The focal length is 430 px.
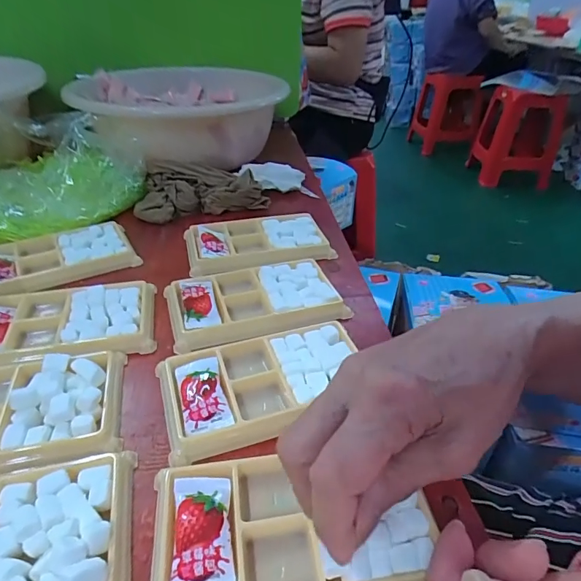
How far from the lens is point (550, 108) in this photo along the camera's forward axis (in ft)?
7.04

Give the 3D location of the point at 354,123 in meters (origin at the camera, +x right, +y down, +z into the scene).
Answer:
(0.179, -0.466, 1.206)

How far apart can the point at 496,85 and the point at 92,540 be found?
266.7cm

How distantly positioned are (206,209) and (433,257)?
1.40 m

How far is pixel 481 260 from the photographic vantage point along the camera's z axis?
71.47 inches

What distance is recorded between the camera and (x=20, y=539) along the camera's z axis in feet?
0.64

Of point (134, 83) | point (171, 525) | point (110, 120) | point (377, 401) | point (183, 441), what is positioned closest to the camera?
point (377, 401)

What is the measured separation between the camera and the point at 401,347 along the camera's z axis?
0.19m

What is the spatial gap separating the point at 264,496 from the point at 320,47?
1.09m

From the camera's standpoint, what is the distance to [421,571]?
0.617ft

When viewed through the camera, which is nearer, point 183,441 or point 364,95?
point 183,441

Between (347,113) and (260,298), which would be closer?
(260,298)

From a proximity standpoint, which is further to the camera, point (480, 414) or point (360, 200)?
point (360, 200)

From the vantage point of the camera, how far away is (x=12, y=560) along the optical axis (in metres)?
0.19

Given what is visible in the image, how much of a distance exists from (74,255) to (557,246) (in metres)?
2.03

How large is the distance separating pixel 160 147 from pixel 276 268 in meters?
0.26

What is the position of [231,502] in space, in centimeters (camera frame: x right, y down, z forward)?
(-2.9, 10.5, 21.3)

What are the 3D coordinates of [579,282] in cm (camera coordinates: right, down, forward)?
(128.1, -3.4, 191.0)

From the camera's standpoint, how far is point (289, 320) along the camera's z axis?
1.087 feet

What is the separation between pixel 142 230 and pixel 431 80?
248.4 centimetres

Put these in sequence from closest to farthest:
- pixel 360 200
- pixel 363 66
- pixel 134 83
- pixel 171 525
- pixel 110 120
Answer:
pixel 171 525, pixel 110 120, pixel 134 83, pixel 363 66, pixel 360 200

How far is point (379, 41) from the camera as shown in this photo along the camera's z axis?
113.8 centimetres

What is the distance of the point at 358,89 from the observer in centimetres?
116.8
